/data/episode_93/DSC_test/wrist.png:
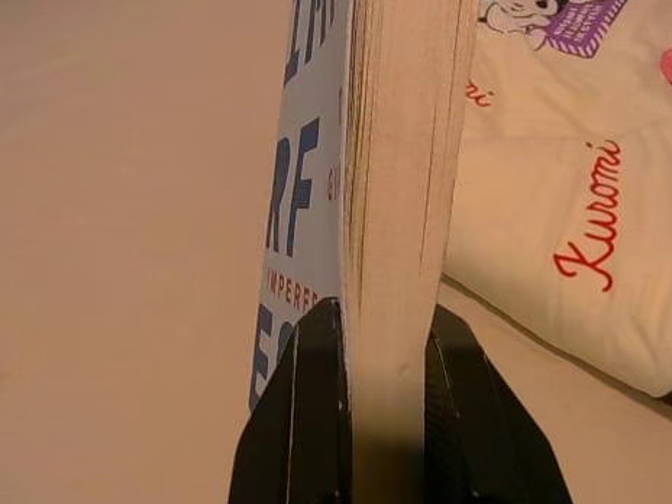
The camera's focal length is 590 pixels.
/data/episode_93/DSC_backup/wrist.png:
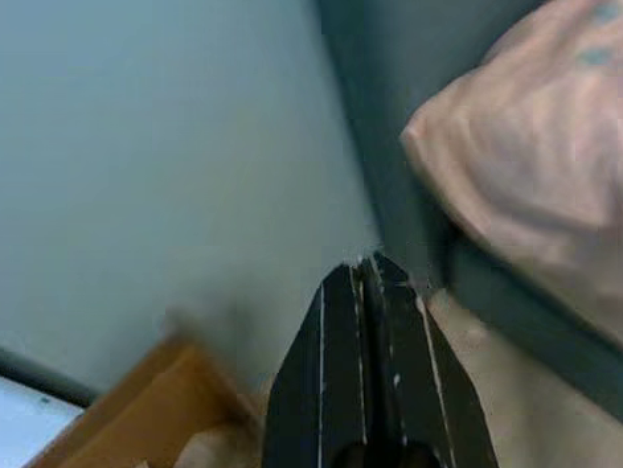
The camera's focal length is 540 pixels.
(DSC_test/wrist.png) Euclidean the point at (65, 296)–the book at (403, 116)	52 centimeters.
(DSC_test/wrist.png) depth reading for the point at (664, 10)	73 centimeters.
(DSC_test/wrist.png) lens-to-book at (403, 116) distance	8 centimeters.
